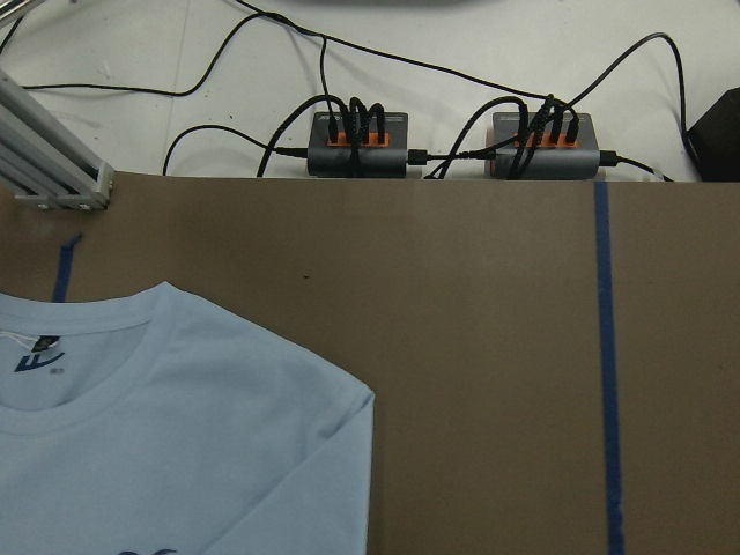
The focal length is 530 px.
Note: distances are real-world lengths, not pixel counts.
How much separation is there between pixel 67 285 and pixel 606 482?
0.407 metres

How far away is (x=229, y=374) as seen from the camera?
379mm

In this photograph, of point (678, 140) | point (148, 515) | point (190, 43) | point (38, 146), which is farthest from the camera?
point (190, 43)

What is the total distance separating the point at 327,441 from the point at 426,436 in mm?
67

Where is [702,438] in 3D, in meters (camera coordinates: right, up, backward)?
(0.218, -0.107, -0.351)

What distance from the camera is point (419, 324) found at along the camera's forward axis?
0.381 m

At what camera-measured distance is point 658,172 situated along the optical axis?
508mm

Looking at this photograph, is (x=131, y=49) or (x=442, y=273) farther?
(x=131, y=49)

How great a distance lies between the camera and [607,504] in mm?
344

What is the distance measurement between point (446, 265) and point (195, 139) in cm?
31.3

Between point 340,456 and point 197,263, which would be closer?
point 340,456

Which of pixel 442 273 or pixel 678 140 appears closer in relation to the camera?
pixel 442 273

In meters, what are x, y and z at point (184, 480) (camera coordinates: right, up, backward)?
(-0.126, -0.138, -0.361)

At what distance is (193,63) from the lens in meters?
0.576

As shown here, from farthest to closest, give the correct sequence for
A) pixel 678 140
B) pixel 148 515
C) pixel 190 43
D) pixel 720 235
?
pixel 190 43 > pixel 678 140 > pixel 720 235 > pixel 148 515

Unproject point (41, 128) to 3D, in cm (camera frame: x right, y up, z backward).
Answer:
(-20.7, 9.2, -33.3)

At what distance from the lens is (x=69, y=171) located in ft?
1.189

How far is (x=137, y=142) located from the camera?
0.556 meters

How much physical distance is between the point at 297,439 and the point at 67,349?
0.182m

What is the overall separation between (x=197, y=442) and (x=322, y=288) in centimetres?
13.7

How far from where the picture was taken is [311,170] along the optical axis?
0.503m

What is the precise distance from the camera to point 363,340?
38.1cm

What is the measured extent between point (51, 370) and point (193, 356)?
0.343 ft
